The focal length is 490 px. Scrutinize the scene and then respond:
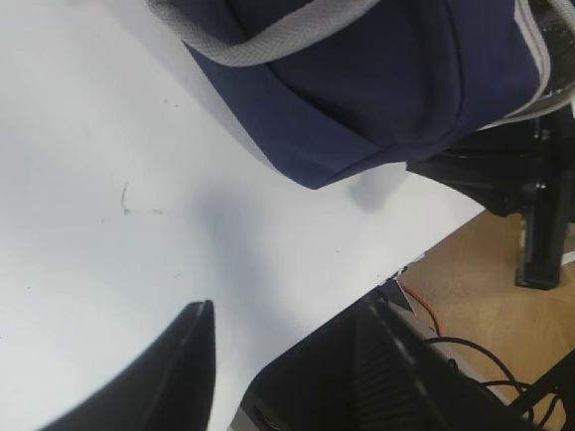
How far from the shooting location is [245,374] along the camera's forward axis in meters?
0.365

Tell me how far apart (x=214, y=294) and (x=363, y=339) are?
0.257m

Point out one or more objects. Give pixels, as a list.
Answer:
- bag [377,74]

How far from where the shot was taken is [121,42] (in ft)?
1.086

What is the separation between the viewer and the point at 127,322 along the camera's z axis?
1.108ft

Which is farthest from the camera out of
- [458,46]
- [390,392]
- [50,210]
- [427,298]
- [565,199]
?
[427,298]

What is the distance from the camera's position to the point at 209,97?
34.9 cm

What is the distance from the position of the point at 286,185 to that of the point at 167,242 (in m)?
0.098

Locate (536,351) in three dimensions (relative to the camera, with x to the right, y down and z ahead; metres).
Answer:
(0.684, 0.372, 1.373)

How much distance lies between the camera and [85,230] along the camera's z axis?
32.8 centimetres

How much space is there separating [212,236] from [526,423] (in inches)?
11.69

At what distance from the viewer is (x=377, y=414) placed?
3.98 inches

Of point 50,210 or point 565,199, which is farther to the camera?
point 50,210

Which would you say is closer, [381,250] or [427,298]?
[381,250]

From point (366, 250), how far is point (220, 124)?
151mm

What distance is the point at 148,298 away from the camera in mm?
341

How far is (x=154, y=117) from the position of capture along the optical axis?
0.339 meters

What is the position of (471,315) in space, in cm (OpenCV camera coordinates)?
(48.0, 26.1, 129.9)
